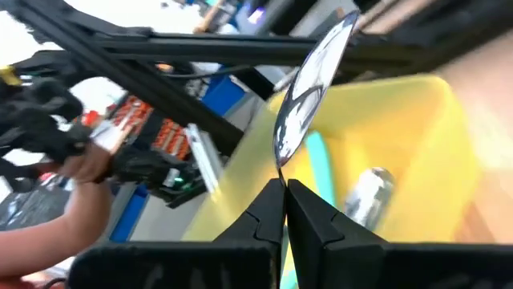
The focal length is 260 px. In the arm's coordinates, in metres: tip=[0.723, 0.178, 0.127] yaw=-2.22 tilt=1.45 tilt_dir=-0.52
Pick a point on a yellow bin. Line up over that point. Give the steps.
Yellow bin: pixel (390, 121)
Where the gripper would land: (411, 282)
Offset right in the image ≈ 0.049 m (measured in the arm's xy plane; from this camera angle, the point appears left of the landing spot)
Offset up in the image ≈ 0.079 m
Image right, in the arm's axes = (cos(yaw), sin(yaw)) = (cos(-2.22), sin(-2.22)) = (-0.605, -0.797)
Image up, in the arm's axes = (-sin(yaw), cos(yaw)) = (0.797, -0.605)
Move = offset right × image right + offset up × image up = 0.049 × (-0.605, -0.797) + 0.079 × (0.797, -0.605) = (0.033, -0.087) m
Goal = tip + move = (0.723, 0.178) + (0.033, -0.087) = (0.756, 0.091) m
Length of the move = √(0.033² + (-0.087)²) = 0.093 m
Lined up to begin with (within 0.02 m)? 0.093 ≥ 0.02, so no
